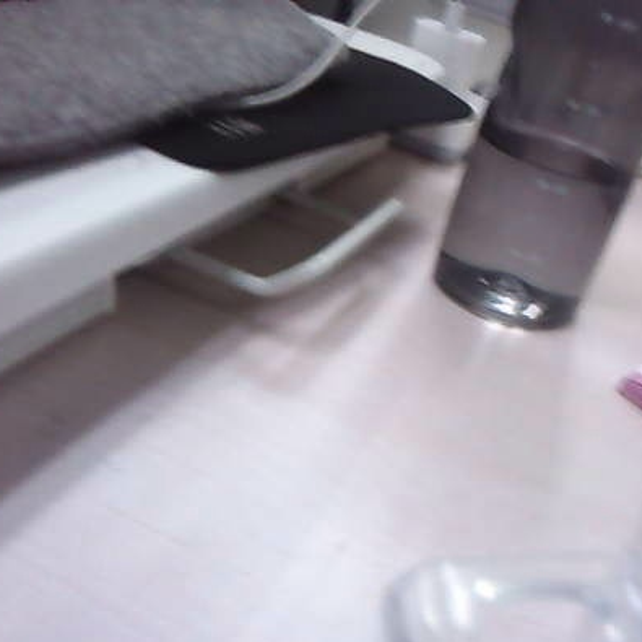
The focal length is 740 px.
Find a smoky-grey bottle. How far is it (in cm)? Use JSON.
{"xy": [594, 72], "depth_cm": 26.4}
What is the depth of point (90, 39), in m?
0.243
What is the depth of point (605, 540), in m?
0.222
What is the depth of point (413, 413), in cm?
24.9
